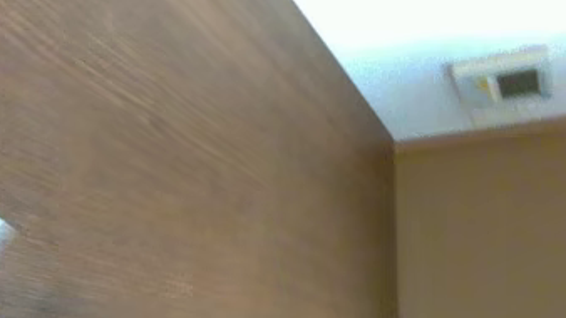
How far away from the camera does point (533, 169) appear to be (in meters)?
0.883

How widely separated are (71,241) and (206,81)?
0.191 metres

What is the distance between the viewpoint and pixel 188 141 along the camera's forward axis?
1.342ft

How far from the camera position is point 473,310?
2.801ft

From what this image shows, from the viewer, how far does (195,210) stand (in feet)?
1.335

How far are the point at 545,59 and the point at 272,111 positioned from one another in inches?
15.99

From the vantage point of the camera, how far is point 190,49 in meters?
0.428

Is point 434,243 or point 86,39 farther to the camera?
point 434,243

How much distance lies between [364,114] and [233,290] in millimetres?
467

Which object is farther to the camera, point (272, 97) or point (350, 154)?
point (350, 154)

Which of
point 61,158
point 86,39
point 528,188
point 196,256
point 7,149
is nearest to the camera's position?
point 7,149

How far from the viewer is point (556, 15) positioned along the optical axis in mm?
653

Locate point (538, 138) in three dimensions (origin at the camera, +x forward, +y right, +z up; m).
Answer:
(0.899, 0.419, 0.034)

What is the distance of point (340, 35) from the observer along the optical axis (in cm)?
70.4

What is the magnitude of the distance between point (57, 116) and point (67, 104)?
0.42 inches

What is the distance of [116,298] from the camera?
1.056ft

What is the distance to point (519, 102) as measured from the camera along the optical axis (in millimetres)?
834

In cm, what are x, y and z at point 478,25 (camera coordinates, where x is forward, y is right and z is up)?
(67.4, 23.9, 16.3)

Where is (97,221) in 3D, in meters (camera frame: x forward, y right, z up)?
(0.317, -0.109, -0.037)

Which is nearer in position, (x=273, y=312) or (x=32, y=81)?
(x=32, y=81)

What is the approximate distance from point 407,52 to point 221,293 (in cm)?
44.9

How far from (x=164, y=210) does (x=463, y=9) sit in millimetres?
450

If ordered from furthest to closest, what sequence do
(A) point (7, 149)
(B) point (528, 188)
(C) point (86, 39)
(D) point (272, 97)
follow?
1. (B) point (528, 188)
2. (D) point (272, 97)
3. (C) point (86, 39)
4. (A) point (7, 149)
